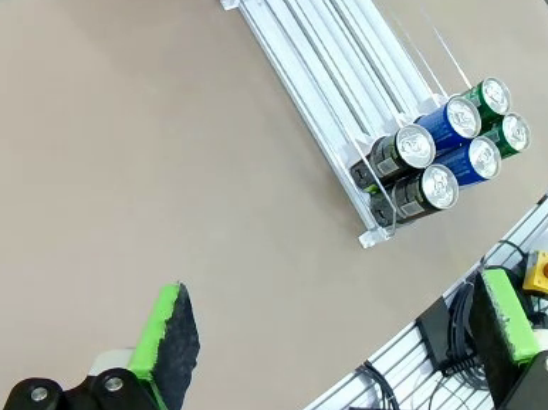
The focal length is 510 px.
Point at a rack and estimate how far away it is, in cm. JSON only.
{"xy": [349, 74], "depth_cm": 70.7}
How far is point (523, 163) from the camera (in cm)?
80.6
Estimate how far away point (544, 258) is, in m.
0.874
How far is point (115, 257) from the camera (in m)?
0.516
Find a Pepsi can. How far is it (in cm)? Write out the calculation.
Position in the image: (455, 124)
Opposite edges: (441, 107), (463, 142)
Apparent span = √((463 − 441)² + (142 − 107)²) = 41 px
True span ≈ 4.8 cm
Depth = focal length × true span ÷ apparent span = 510 × 4.8 ÷ 41 = 59.7 cm
